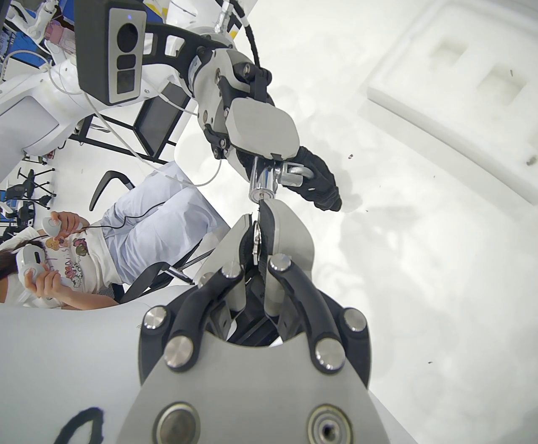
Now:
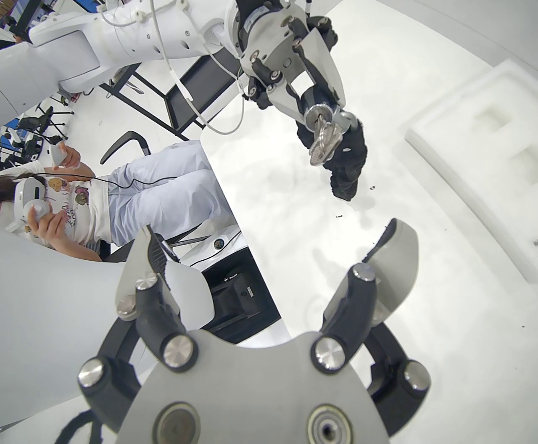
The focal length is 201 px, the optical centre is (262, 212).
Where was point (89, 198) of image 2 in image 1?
[88, 247]
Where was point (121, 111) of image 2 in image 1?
[97, 153]
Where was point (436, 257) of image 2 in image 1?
[431, 206]
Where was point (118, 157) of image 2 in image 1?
[105, 200]
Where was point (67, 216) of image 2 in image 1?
[73, 270]
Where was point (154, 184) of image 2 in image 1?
[146, 215]
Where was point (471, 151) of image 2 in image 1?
[436, 91]
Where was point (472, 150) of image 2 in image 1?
[436, 89]
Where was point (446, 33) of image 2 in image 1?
out of view
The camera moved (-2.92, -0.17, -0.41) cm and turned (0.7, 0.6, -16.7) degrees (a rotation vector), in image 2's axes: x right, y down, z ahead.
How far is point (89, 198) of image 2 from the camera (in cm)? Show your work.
Same point in image 1: (88, 247)
Lens distortion: too large to triangulate
Depth: about 74.0 cm
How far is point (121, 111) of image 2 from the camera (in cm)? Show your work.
Same point in image 1: (97, 153)
Lens distortion: too large to triangulate
Depth: about 245.2 cm
